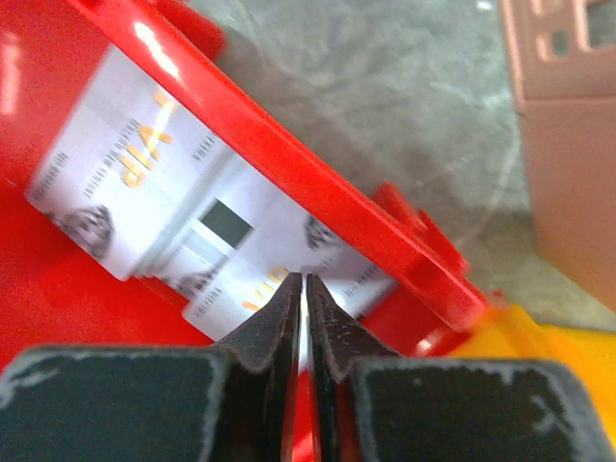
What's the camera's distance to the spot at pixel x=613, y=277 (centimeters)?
11.3 cm
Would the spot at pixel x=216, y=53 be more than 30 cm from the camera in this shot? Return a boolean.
False
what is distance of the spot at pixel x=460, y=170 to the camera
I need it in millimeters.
154 mm
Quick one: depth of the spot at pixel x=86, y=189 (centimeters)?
14.8 cm
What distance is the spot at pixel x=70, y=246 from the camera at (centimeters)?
16.9 cm
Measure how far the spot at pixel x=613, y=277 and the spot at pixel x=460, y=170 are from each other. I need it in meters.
0.064 m
